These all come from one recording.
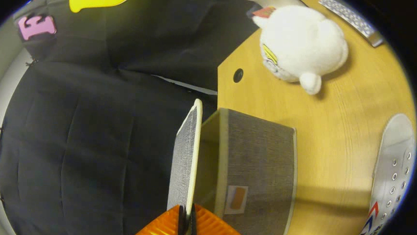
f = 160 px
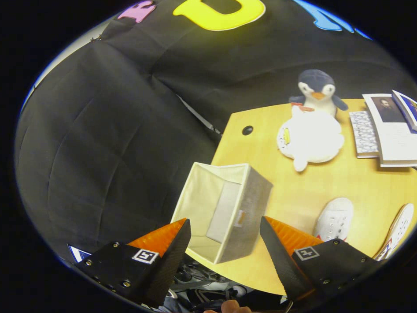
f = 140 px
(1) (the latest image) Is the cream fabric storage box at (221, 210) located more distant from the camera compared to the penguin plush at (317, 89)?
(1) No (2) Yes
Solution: (2)
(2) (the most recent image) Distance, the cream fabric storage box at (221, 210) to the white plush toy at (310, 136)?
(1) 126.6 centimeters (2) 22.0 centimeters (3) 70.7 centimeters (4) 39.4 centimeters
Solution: (4)
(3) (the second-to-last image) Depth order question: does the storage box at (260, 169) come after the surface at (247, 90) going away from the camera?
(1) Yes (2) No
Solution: (2)
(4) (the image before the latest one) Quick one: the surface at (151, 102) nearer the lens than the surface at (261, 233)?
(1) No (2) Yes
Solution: (1)
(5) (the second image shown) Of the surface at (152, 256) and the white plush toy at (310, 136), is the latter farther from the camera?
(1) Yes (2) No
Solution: (1)
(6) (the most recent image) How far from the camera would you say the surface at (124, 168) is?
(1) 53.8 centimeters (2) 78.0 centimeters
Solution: (2)
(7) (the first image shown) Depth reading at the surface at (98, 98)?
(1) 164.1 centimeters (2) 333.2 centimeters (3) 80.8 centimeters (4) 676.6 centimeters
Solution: (3)
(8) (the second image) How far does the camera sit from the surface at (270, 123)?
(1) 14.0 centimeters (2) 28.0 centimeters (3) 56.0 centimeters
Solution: (3)
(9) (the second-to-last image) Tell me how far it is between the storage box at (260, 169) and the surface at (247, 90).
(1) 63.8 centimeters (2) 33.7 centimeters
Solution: (2)
